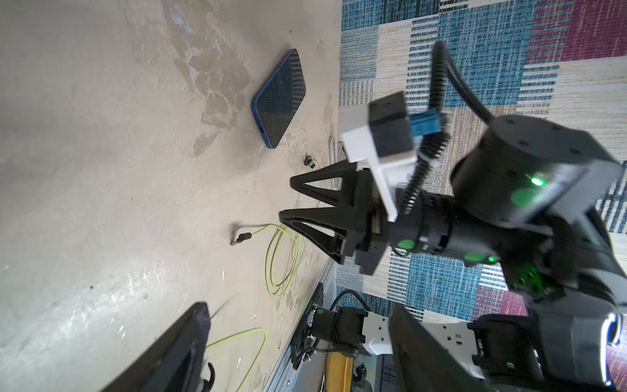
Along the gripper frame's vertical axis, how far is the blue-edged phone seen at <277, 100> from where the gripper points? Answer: Move 5.6 centimeters up.
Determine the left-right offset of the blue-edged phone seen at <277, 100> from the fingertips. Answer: About 3.4 centimeters left, I think.
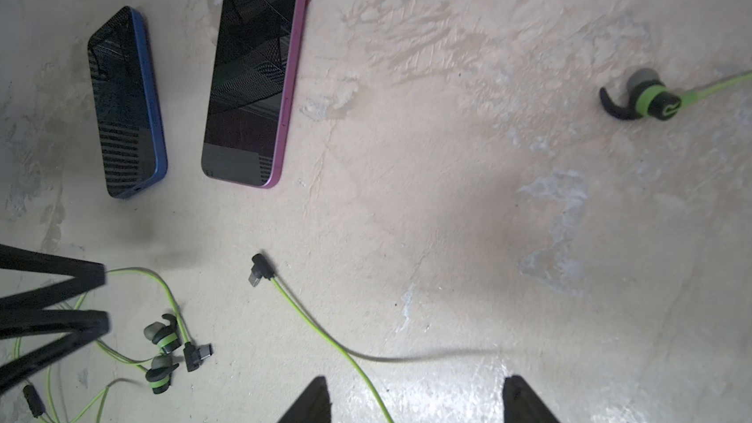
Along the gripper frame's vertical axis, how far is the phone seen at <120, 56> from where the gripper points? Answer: Move 9.7 centimeters up.
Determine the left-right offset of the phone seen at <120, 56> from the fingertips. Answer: About 27.0 centimeters left, I think.
